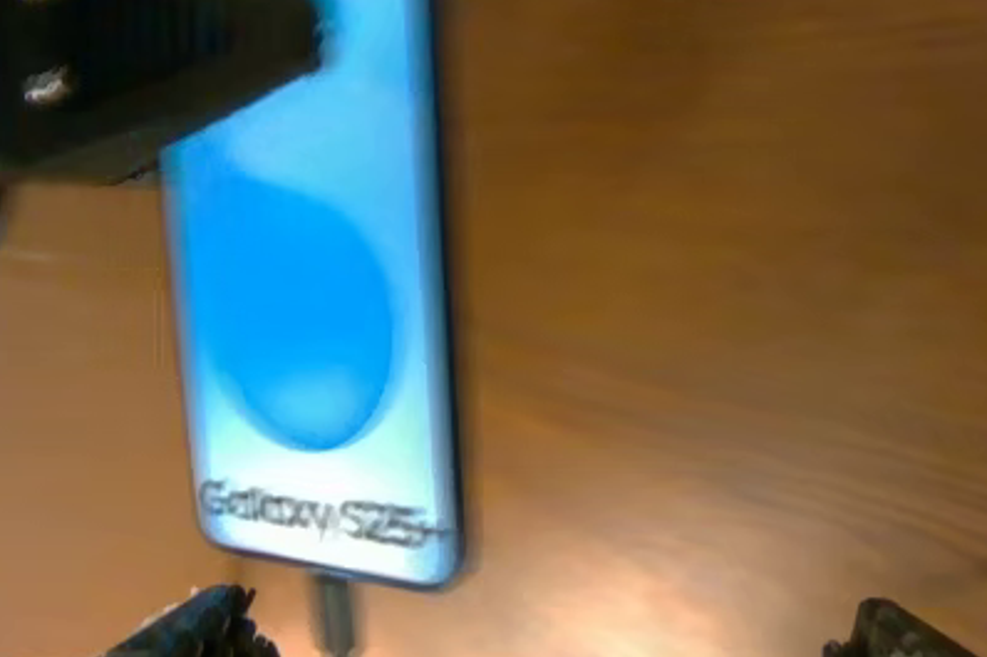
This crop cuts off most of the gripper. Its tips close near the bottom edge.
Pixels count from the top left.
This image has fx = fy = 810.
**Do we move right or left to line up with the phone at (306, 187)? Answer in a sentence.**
The side of the gripper that the phone at (306, 187) is on is the left.

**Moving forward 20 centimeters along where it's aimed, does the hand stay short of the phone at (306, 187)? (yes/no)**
No

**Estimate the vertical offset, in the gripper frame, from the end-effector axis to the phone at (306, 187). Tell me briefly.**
Move 3.2 centimeters up.

